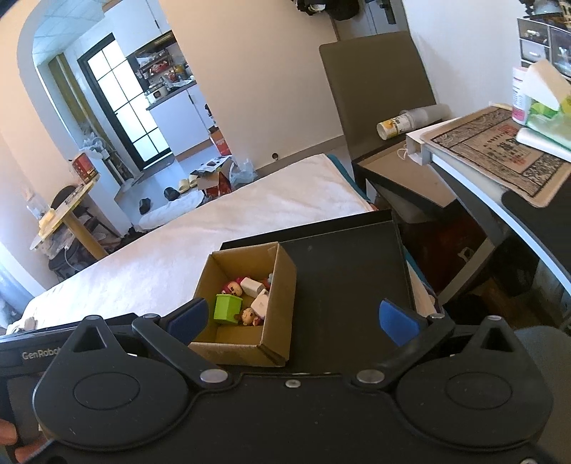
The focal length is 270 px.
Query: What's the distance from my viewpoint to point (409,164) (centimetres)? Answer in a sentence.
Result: It's about 65.6 cm away.
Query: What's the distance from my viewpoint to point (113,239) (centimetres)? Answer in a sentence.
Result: It's about 165.4 cm away.
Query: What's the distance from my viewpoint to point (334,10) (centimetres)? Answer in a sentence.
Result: It's about 89.2 cm away.
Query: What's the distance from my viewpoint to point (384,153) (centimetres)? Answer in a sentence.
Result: It's about 72.6 cm away.
